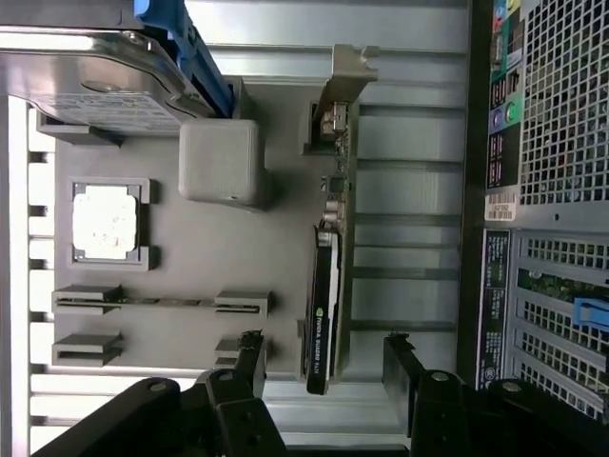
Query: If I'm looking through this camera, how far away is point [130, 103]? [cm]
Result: I'd estimate 18.4 cm.
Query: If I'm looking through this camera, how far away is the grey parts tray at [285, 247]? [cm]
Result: I'd estimate 27.4 cm.
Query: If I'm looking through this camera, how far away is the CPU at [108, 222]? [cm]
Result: I'd estimate 25.6 cm.
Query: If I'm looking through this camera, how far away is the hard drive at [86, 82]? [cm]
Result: I'd estimate 15.7 cm.
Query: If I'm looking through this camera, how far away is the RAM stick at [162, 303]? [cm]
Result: I'd estimate 25.6 cm.
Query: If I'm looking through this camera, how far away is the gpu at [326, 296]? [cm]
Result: I'd estimate 19.9 cm.
